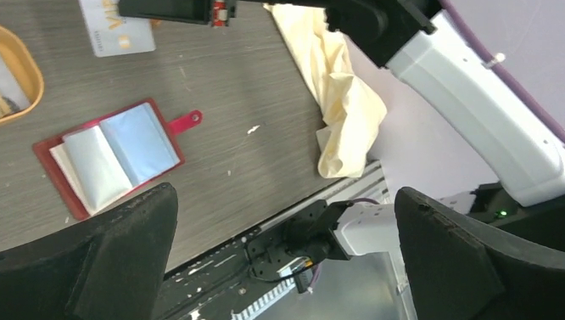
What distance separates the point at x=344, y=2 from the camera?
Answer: Looks like 11.7 inches.
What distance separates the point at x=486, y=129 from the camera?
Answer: Looks like 12.0 inches.
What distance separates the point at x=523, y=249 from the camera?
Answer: Looks like 3.2 inches.
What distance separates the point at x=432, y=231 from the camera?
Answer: Looks like 4.3 inches.
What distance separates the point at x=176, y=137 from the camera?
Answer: Looks like 21.2 inches.
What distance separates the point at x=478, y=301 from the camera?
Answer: Looks like 3.3 inches.
